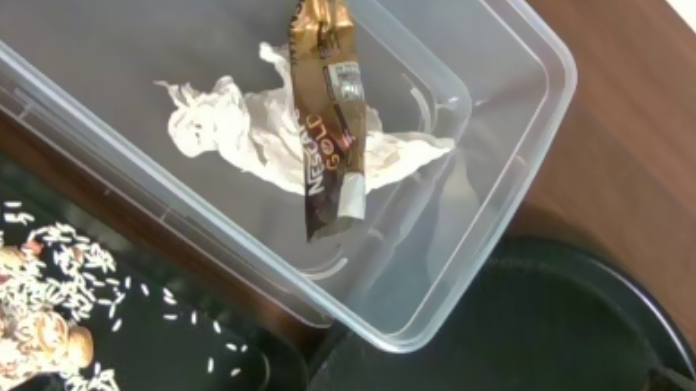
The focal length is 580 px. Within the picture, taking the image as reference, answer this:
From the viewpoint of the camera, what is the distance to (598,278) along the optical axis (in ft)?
1.343

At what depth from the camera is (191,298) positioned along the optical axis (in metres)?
0.314

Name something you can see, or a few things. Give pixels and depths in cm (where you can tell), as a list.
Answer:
- clear box (501, 43)
- flat tray (269, 384): 32.4 cm

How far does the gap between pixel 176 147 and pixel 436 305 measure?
16.3 cm

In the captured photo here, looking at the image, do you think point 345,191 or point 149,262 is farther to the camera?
point 149,262

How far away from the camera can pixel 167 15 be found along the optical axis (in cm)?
32.7

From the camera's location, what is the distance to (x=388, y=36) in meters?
0.376

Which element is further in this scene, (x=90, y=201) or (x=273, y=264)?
(x=90, y=201)

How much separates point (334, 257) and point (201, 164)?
3.66 inches

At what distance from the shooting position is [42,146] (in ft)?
0.978

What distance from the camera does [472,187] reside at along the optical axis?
12.25 inches

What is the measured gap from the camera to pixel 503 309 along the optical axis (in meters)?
0.388

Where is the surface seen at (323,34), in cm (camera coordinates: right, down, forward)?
(-1.4, -9.1, 33.2)

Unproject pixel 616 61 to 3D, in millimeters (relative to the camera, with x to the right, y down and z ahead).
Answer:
(217, -108, 466)

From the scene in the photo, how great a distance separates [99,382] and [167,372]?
3.3cm

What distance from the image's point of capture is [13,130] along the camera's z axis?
0.964 ft

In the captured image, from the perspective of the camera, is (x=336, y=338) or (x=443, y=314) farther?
(x=336, y=338)

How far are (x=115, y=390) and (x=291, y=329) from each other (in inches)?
3.81
